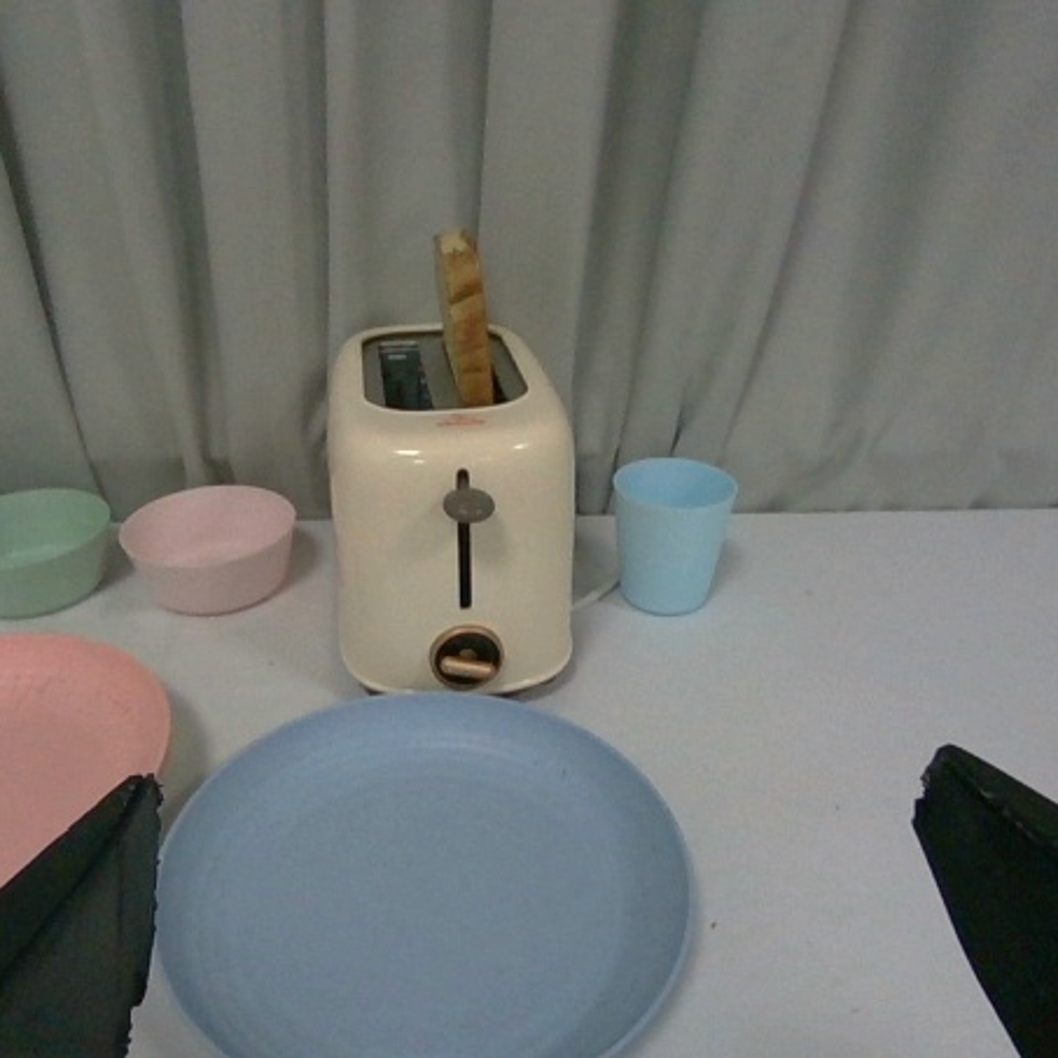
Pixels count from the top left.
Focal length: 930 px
Horizontally in the photo, is the path from the small pink bowl near (220, 536) to the blue plate near (421, 898) to the right or to the left? right
Going by the photo, to move the small pink bowl near (220, 536) to where the small green bowl near (43, 566) is, would you go right or left? left
To bring the small pink bowl near (220, 536) to the cream toaster, is the motion to the right or to the left in the image? right
Is the cream toaster narrow enough for a parallel gripper with a 9 in stroke? True or false? true
Which direction on screen, down or up, brings the blue plate near (421, 898) to the small green bowl near (43, 566)? up
